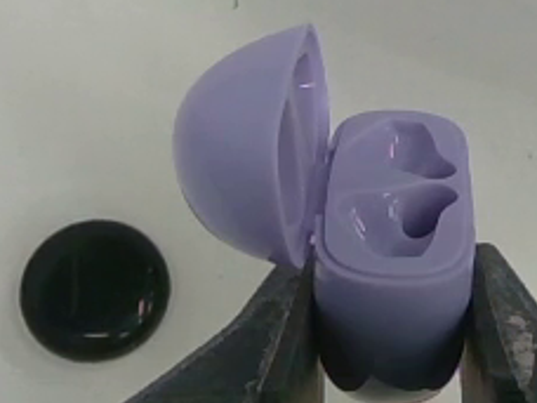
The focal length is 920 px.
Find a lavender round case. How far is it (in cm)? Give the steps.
Pixel: (375, 199)
Edge pixels: (231, 55), (460, 333)
Size in the image = sqrt((460 - 231)**2 + (333 - 55)**2) = 360 px
Physical size ~ 4.6 cm
Distance from the camera = focal length * physical size / size in the image = 920 * 4.6 / 360 = 11.8 cm
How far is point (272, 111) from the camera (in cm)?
11.2
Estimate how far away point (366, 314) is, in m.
0.11
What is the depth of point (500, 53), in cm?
39.0
